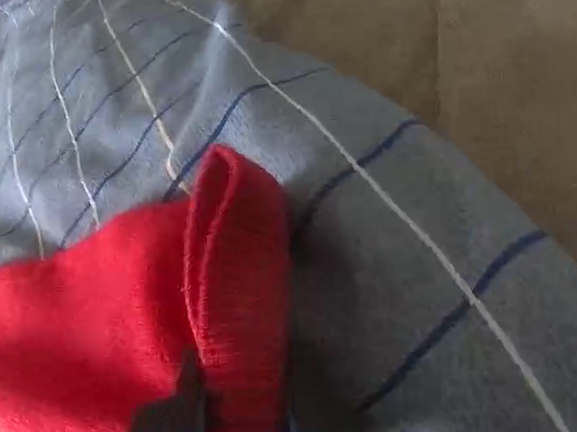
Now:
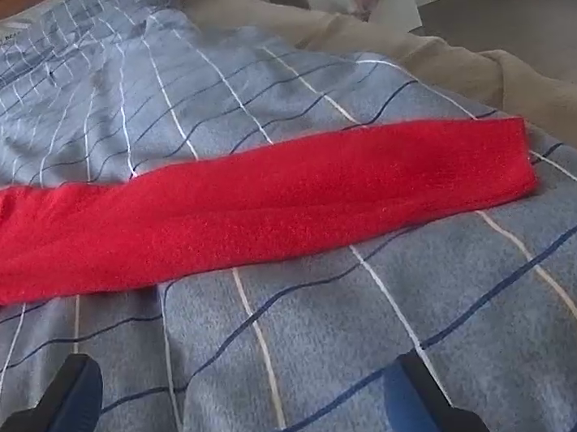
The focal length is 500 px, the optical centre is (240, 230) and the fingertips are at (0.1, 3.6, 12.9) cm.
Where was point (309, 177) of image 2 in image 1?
[102, 328]
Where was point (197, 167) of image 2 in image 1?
[21, 272]
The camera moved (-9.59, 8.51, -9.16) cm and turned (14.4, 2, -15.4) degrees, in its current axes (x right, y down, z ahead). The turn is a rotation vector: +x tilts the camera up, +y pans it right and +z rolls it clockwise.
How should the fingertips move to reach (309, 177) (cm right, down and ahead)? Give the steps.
Match in image 1: (102, 328)
Lens distortion: small
With the camera's turn undone = (102, 328) rotated by (-14.4, -2, 15.4) degrees = (31, 421)
Shift in x = 31 - 309 = -278 px
Pixels from centre = 31 - 240 = -209 px
Depth = (focal length · move right - pixels from centre · move ahead) / shift = (500 · (-9.59) - (-209) · (-9.16)) / (-278) = (-4795 - 1914.44) / (-278) = -6709.44 / (-278) = 24.1 cm
Right of the camera = (x - centre x) · depth / focal length = (309 - 240) · 24.1 / 500 = 3.3 cm
Down from the camera = (y - centre y) · depth / focal length = (177 - 230) · 24.1 / 500 = -2.6 cm
From the fingertips = (right, down, depth) - fingertips = (3.3, -2.6, 24.1) - (0.1, 3.6, 12.9) = (3.2, -6.2, 11.2) cm
Between the fingers? no
